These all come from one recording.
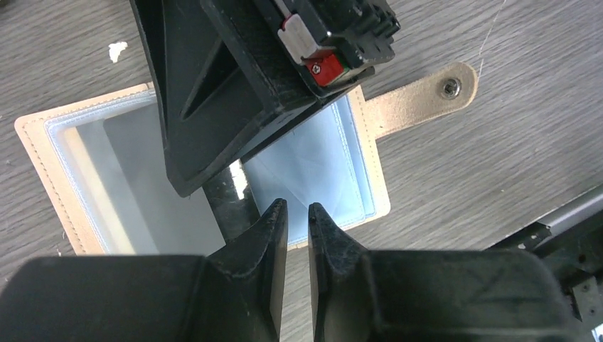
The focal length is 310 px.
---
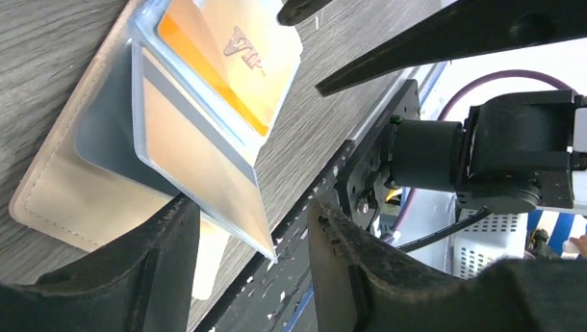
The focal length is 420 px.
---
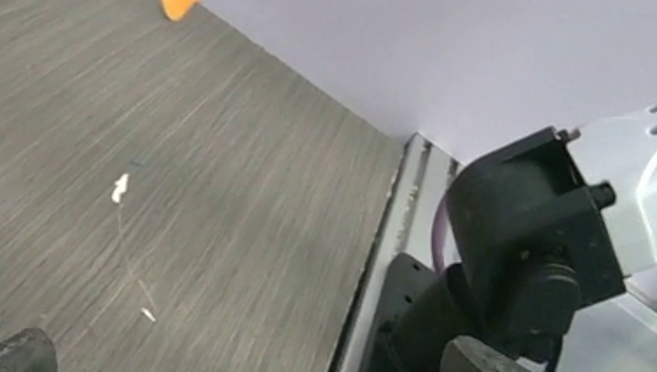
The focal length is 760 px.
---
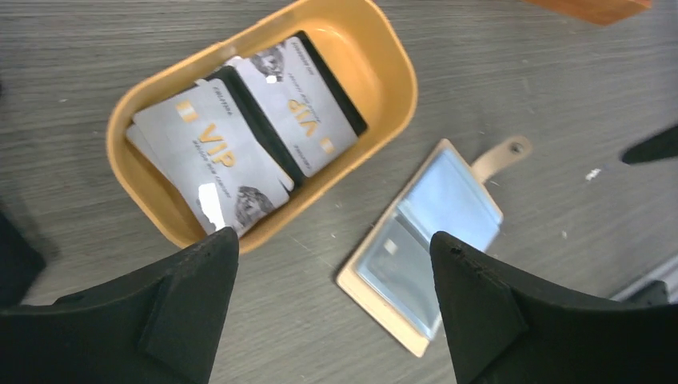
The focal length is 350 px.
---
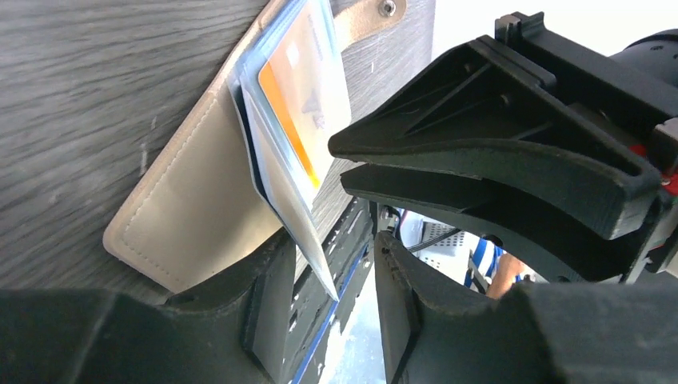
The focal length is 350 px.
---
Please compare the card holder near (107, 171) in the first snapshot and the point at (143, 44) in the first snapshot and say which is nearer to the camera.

point at (143, 44) in the first snapshot

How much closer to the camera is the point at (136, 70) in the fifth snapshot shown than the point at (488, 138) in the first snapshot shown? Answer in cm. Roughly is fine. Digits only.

9

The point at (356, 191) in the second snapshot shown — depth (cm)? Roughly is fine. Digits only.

34

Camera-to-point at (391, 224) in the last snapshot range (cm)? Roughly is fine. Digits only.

40

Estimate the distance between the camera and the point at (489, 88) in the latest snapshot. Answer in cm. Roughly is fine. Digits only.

14

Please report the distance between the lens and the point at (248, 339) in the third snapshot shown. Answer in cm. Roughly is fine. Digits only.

39

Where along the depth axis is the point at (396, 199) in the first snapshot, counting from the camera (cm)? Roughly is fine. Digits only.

18

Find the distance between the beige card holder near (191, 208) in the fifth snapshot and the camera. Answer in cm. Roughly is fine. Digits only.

12

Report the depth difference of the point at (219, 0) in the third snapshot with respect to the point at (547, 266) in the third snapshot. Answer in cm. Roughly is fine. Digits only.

32

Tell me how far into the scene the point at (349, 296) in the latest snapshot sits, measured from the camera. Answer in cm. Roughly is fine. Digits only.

32

